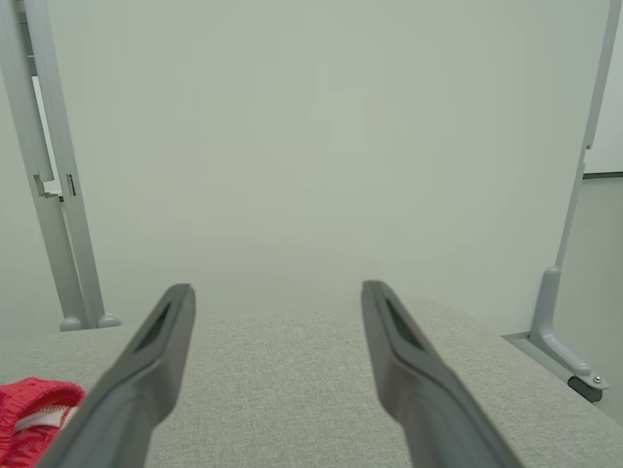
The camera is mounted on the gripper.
Between pixel (541, 227) and pixel (206, 91), what's the distance? (in m)
Approximately 0.741 m.
Estimate depth: pixel (49, 260). (in m)
Approximately 0.695 m.
Work out how far pixel (541, 227) is from the camera's viewpoint. (in m)
Approximately 0.950 m.
How far away from the viewer does pixel (206, 91) sit? (in m)
Approximately 0.684 m.
What's the distance to pixel (307, 457) from the camera position? (in m)
Approximately 0.288 m.
